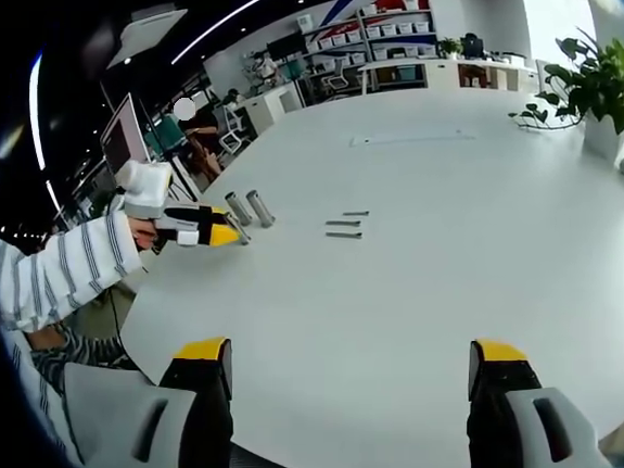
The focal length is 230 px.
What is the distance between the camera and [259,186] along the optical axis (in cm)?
51.4

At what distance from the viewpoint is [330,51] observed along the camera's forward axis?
3827 mm

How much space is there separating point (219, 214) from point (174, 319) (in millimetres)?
190

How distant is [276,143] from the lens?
2.332 ft

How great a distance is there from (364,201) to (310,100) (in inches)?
185.40

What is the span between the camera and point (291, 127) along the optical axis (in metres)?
0.804

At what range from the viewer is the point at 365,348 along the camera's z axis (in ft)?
0.630

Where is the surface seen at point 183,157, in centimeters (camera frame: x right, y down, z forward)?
(-133.9, -78.3, 203.3)

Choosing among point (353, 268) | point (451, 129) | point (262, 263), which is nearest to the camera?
point (353, 268)

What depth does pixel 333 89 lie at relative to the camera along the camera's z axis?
3.906 m

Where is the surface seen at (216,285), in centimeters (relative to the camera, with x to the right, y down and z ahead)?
(-14.9, 7.7, 33.0)

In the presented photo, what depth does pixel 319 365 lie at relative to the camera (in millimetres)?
195

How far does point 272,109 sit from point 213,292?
3414mm

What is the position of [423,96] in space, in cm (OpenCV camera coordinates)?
(39.8, -52.5, 67.7)

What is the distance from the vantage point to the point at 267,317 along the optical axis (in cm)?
25.7

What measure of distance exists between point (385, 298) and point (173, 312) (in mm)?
338

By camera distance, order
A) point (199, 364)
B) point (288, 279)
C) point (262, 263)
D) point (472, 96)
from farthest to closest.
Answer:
1. point (472, 96)
2. point (262, 263)
3. point (288, 279)
4. point (199, 364)

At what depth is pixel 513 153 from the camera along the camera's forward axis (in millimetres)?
302

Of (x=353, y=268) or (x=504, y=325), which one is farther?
(x=353, y=268)

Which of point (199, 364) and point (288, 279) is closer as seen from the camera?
point (199, 364)

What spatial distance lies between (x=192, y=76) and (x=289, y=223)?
635.1 cm

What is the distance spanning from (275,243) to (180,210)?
15.8 cm
